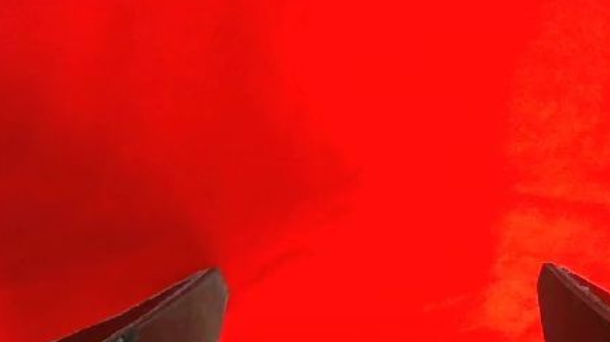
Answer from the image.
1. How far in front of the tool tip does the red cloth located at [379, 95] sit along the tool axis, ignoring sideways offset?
2.1 inches
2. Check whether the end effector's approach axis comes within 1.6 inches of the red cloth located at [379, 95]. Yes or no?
yes
